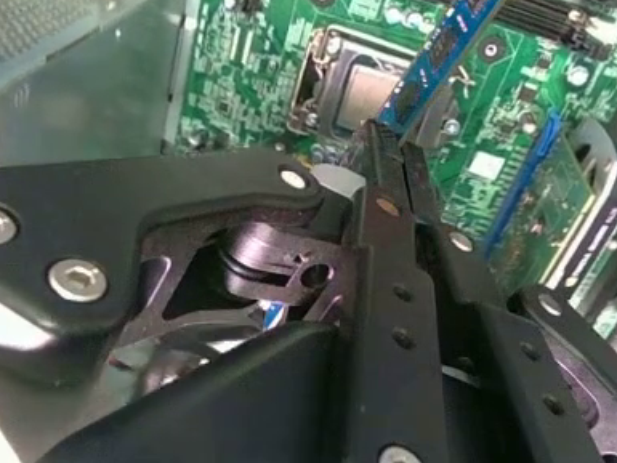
The distance from the camera to the spot at pixel [555, 12] is 24.5 centimeters.
The spot at pixel [36, 404] has a depth from the camera of 7.2 centimeters.
Looking through the camera, the spot at pixel [489, 412] is about 9.0 centimeters away.
The vector from the spot at pixel [194, 199] to the spot at pixel [36, 404] has a length of 3.8 centimeters.
Relative to the camera, the spot at pixel [390, 332] sits at a depth of 8.6 centimeters.
Along the camera's viewing axis, the spot at pixel [165, 181] is 9.9 centimeters out.
Of the spot at pixel [194, 199] and the spot at pixel [451, 23], the one nearer the lens is the spot at pixel [194, 199].
